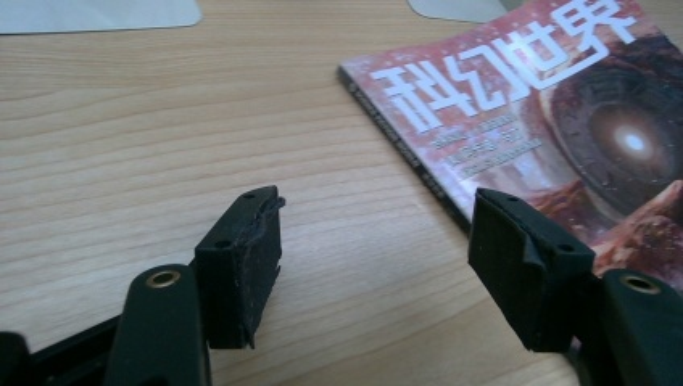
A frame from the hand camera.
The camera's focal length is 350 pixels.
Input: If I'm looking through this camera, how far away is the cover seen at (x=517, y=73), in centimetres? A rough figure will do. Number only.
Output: 18
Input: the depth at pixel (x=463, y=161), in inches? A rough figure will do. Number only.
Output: 6
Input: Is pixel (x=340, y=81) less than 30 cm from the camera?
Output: yes
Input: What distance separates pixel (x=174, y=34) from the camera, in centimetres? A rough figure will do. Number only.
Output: 16
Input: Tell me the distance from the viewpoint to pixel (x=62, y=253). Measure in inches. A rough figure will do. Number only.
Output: 4
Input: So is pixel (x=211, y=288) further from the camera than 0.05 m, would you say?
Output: yes
